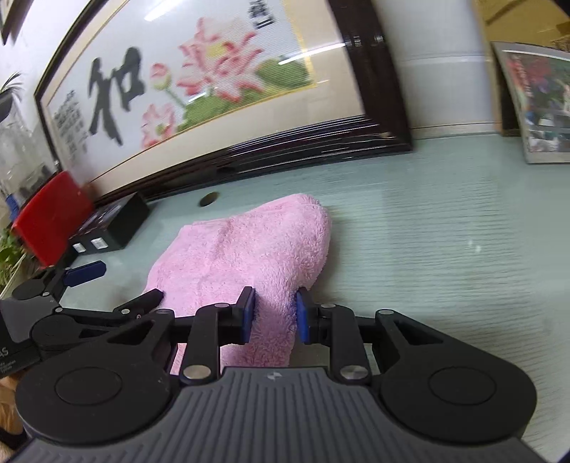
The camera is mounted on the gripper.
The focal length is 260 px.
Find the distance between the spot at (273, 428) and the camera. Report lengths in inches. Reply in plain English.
The z-distance from the camera to the spot at (273, 428) is 1.6 in.

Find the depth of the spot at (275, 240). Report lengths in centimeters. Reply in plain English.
Seen from the camera, the spot at (275, 240) lies at a depth of 17.4 cm.

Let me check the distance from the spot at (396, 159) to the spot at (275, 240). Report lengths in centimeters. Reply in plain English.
The vector from the spot at (396, 159) to the spot at (275, 240) has a length of 18.7 cm.

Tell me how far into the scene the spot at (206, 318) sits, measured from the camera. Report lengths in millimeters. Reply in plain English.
Looking through the camera, the spot at (206, 318) is about 87 mm away.

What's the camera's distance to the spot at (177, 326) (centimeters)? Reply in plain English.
The spot at (177, 326) has a depth from the camera of 8.6 cm.

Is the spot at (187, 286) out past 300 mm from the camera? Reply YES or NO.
NO

